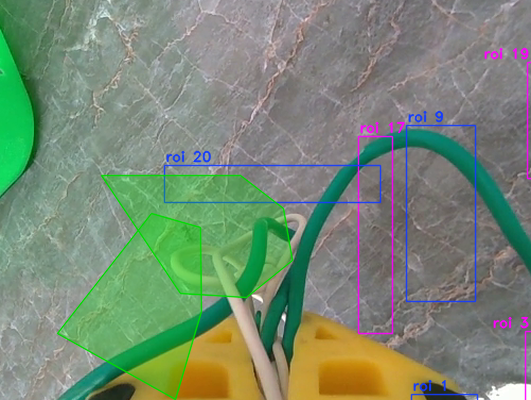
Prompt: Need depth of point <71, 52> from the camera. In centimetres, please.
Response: About 19.1 cm.

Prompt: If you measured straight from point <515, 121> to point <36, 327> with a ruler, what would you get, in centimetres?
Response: Straight line: 24.4 cm.

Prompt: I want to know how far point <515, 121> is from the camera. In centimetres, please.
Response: Somewhere near 10.6 cm.

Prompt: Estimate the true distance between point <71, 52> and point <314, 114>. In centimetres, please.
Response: It's about 12.7 cm.

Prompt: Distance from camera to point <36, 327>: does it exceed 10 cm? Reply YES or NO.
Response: YES.

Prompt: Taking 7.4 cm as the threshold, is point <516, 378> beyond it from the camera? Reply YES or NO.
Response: YES.

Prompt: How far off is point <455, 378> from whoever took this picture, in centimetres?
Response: I'd say 12.2 cm.

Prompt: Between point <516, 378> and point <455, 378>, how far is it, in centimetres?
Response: Around 1.6 cm.

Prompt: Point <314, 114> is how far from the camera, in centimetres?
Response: The depth is 13.4 cm.

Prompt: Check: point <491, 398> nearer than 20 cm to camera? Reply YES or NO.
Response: YES.

